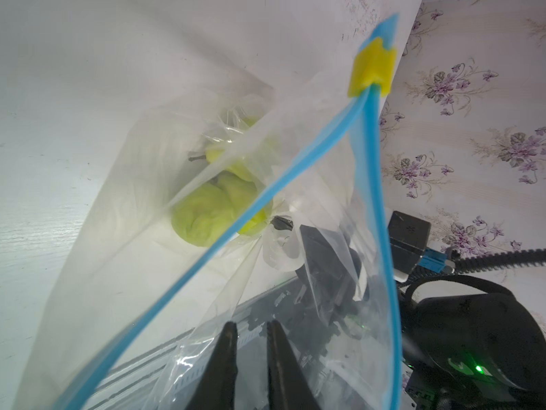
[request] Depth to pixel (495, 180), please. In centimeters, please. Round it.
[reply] 58cm.
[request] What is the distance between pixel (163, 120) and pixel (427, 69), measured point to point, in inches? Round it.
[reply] 28in.
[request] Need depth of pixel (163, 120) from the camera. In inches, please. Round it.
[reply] 9in.
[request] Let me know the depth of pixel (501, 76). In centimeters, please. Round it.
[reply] 56cm.
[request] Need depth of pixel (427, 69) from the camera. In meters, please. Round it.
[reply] 0.64m.
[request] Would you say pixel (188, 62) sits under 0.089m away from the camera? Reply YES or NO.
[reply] NO.
